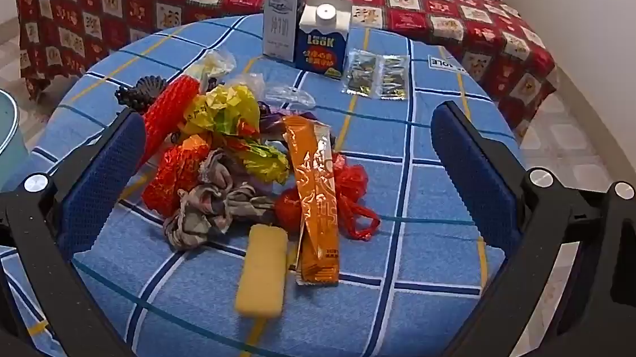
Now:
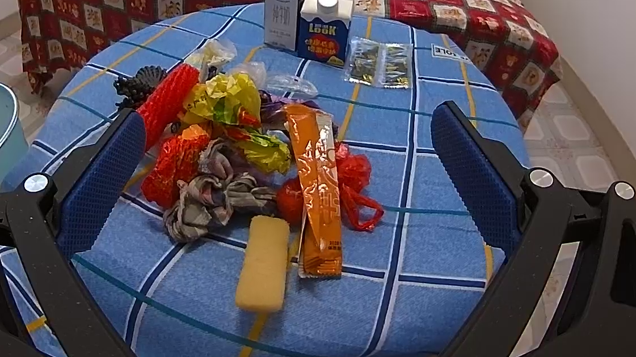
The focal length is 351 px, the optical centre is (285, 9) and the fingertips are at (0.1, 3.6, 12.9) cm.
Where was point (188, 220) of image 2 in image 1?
[188, 228]
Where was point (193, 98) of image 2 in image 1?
[193, 109]
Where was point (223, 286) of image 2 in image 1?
[222, 292]
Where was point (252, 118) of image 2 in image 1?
[251, 129]
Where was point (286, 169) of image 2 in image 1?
[285, 179]
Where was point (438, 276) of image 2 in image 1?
[433, 283]
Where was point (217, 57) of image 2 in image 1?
[216, 68]
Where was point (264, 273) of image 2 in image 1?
[262, 280]
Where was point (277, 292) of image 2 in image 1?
[276, 299]
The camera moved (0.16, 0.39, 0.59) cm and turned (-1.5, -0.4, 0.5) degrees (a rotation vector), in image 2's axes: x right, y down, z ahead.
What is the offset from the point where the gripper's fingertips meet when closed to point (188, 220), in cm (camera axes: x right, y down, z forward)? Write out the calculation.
Match in image 1: (188, 228)
Lens distortion: too large to triangulate
Depth by eye ≈ 22.5 cm
Right of the camera ≈ -7.4 cm
Down from the camera ≈ 16.1 cm
Offset = (right, down, depth) - fingertips = (-7.4, 16.1, 22.5) - (0.1, 3.6, 12.9) = (-7.5, 12.5, 9.6) cm
If I closed now, would that point be between the fingertips? no
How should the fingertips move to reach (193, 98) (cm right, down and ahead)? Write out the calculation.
Match in image 1: (193, 109)
Lens distortion: small
With the camera's turn undone = (193, 109) rotated by (1.5, 0.4, -0.5) degrees = (197, 100)
Shift in x = 197 - 193 = 4 px, too small to triangulate
Depth by eye ≈ 29.0 cm
Right of the camera ≈ -8.0 cm
Down from the camera ≈ 7.7 cm
Offset = (right, down, depth) - fingertips = (-8.0, 7.7, 29.0) - (0.1, 3.6, 12.9) = (-8.1, 4.1, 16.1) cm
If I closed now, would that point be between the fingertips? no
